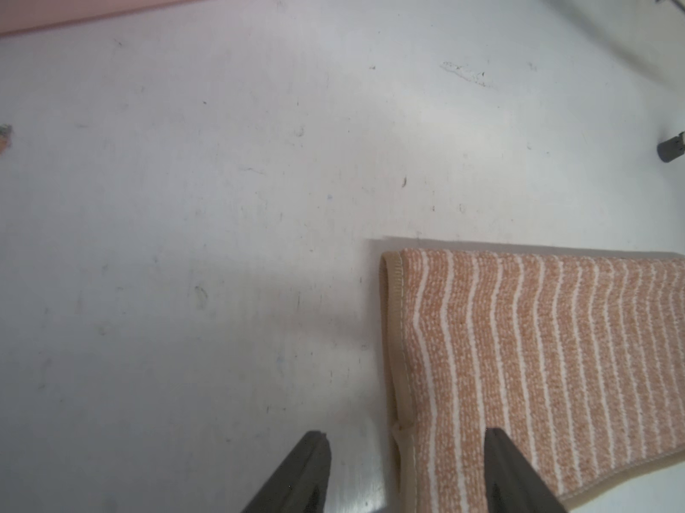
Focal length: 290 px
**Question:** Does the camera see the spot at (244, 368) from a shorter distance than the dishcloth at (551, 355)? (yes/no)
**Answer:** yes

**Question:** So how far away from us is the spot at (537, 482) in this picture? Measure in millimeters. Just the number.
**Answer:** 61

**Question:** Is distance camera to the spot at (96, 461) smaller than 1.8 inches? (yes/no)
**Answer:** no

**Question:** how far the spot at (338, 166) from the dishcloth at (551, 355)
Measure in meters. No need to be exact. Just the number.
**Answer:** 0.15

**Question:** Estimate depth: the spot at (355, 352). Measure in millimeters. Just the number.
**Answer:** 125

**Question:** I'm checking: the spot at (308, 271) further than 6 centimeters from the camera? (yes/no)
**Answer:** yes

